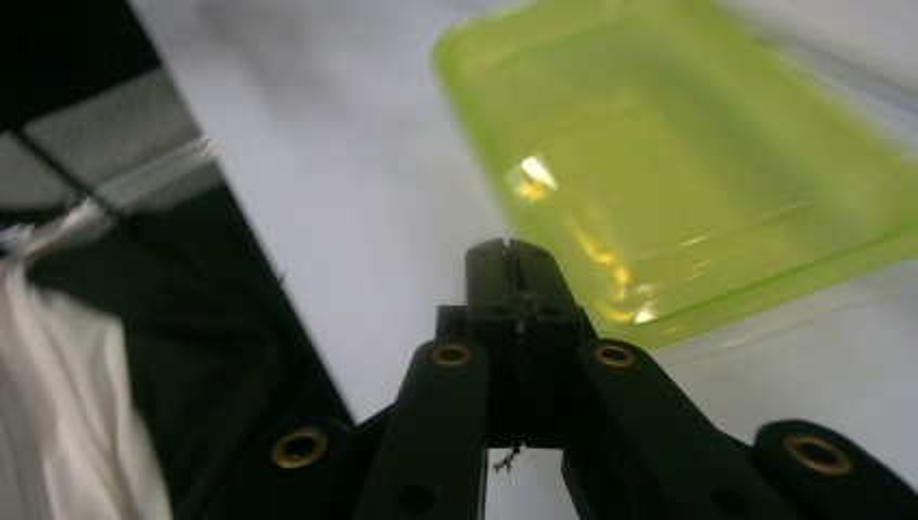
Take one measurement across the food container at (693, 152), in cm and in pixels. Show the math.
True size ≈ 15.7 cm
Opposite edges: (502, 206), (827, 91)
Size in the image = √((827 − 502)² + (206 − 91)²) = 345 px
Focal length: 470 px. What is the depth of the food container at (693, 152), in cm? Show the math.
Depth = focal length × true size / size in the image = 470 × 15.7 / 345 = 21.4 cm
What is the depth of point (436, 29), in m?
0.278
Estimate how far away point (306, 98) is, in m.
0.259
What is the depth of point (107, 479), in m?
0.162
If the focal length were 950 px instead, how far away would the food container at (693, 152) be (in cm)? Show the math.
Depth = focal length × true size / size in the image = 950 × 15.7 / 345 = 43.2 cm
